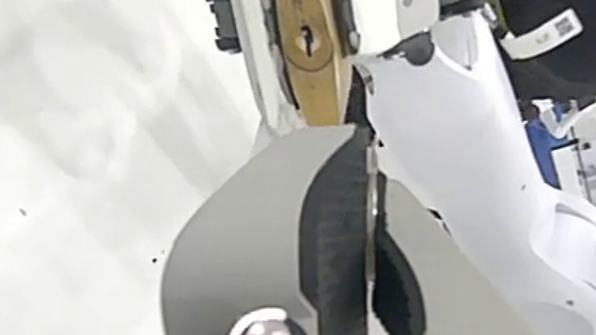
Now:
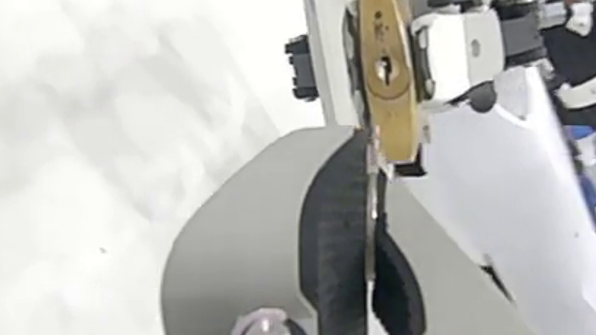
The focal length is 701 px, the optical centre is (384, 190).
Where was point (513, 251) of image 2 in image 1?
[460, 201]
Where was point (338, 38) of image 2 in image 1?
out of view
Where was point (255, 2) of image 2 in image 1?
out of view
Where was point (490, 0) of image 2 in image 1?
out of view
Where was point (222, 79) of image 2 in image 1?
[155, 25]
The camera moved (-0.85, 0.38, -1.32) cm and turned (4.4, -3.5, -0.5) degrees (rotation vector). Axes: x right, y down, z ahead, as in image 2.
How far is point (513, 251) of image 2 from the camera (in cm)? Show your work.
In image 1: (460, 201)
Lens distortion: small
Without the rotation = (460, 201) rotated by (-4.4, 3.5, 0.5) degrees = (504, 256)
Parallax in x = 504 - 513 = -9 px, too small to triangulate
Depth ≈ 44.8 cm
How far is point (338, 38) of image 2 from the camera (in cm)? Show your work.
In image 1: out of view, so can't triangulate
Depth ≈ 18.8 cm
